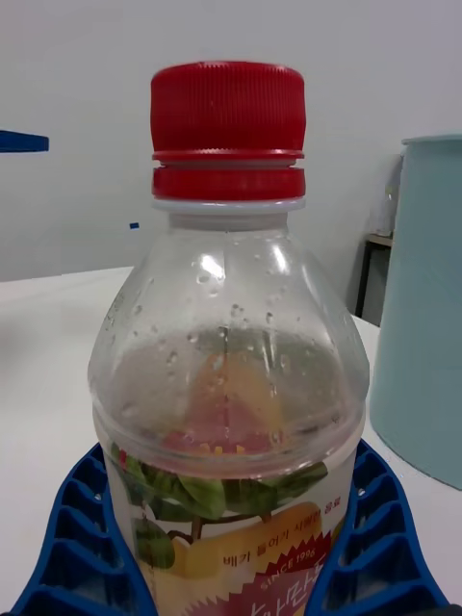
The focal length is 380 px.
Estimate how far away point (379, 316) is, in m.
2.004
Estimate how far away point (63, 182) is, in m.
1.113
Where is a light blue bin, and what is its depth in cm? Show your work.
Position in the image: (416, 397)
Endpoints: (416, 139), (416, 466)
Span in pixels = 466 - 139 = 327 px
True span ≈ 22.5 cm
Depth = focal length × true span / span in pixels = 380 × 22.5 / 327 = 26.1 cm
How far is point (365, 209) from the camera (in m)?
1.715
